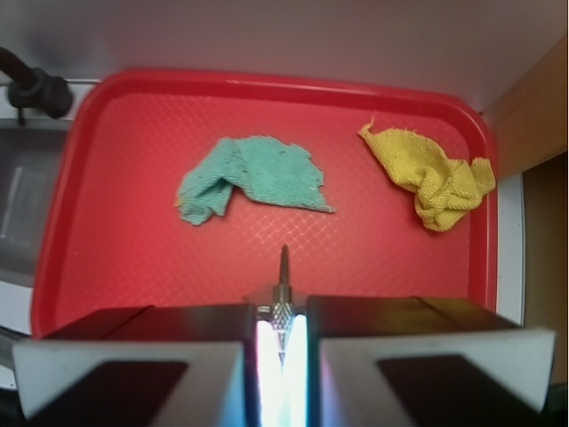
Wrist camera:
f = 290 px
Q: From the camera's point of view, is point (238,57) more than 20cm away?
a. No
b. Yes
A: b
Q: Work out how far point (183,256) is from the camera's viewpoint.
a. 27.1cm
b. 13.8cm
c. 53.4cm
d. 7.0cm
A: a
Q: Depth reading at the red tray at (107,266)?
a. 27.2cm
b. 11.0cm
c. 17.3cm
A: a
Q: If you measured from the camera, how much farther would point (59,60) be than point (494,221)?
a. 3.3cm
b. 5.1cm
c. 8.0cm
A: b
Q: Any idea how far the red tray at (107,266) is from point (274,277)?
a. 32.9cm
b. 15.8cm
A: b
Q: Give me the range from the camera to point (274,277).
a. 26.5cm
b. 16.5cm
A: a
